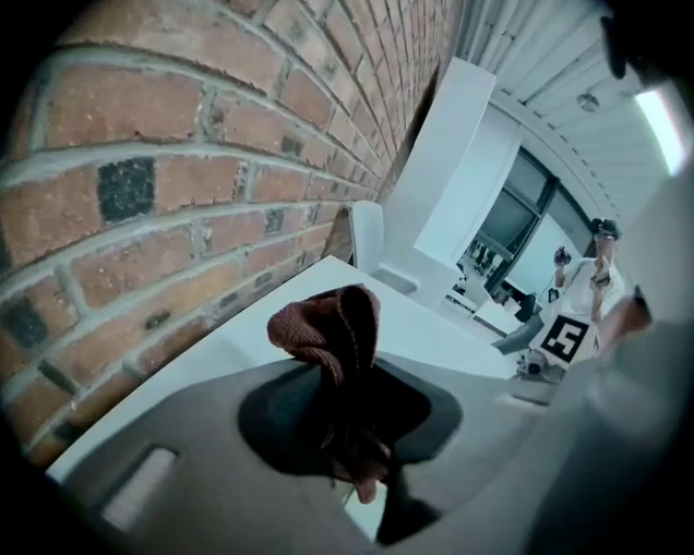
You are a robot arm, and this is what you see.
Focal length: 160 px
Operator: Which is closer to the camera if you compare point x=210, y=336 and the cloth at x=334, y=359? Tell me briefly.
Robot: The cloth at x=334, y=359, it seems.
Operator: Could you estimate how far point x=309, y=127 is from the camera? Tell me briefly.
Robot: I'd say 0.174 metres.
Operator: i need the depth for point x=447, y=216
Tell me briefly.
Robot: That's 1.740 metres.
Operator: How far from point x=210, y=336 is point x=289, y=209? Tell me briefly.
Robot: I'd say 0.215 metres.
